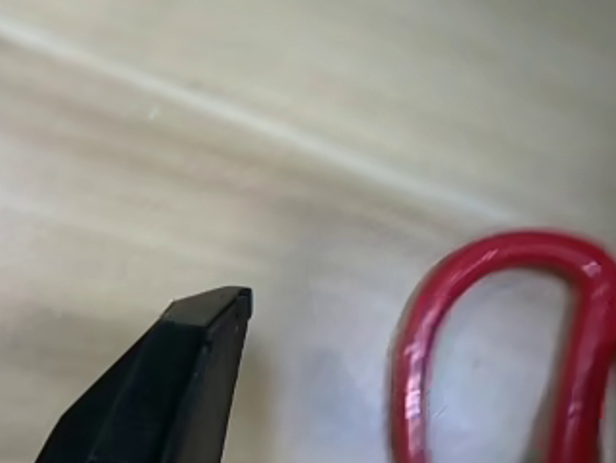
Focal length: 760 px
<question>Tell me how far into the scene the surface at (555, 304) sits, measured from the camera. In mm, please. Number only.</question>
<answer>141</answer>
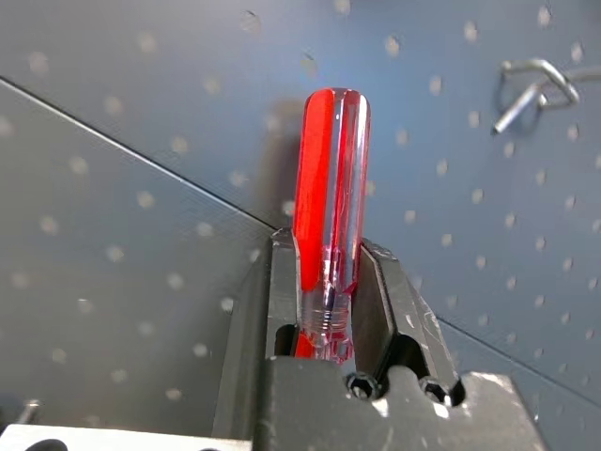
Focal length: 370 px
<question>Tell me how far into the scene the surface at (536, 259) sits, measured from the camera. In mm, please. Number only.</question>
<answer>190</answer>
